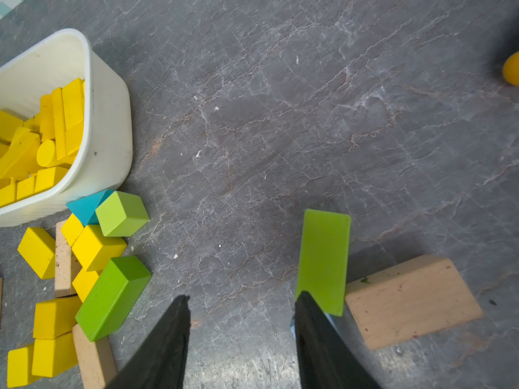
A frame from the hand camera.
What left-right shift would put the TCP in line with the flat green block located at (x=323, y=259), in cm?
Around 5.4 centimetres right.
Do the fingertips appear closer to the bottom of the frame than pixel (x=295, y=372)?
No.
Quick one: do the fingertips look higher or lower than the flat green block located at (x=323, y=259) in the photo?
In the photo, the fingertips appear lower than the flat green block located at (x=323, y=259).
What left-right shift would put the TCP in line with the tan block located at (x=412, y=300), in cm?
Around 9.6 centimetres right.
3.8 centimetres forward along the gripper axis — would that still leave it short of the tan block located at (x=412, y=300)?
No
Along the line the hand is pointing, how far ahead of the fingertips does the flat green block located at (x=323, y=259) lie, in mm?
45 millimetres ahead.
